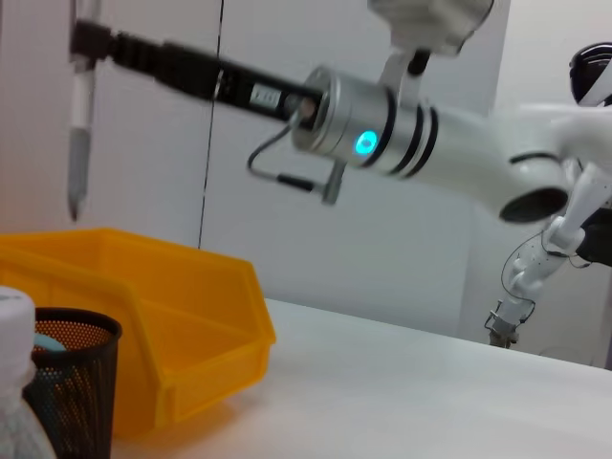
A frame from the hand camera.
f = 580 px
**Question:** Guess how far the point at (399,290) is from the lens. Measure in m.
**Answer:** 0.833 m

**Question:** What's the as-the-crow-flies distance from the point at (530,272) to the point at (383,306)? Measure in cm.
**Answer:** 122.0 cm

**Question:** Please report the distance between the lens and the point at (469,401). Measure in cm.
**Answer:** 57.6 cm

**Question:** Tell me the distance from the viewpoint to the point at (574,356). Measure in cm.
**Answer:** 225.6 cm

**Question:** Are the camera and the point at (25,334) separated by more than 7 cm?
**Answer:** yes

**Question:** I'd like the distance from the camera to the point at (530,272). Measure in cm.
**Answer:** 189.0 cm

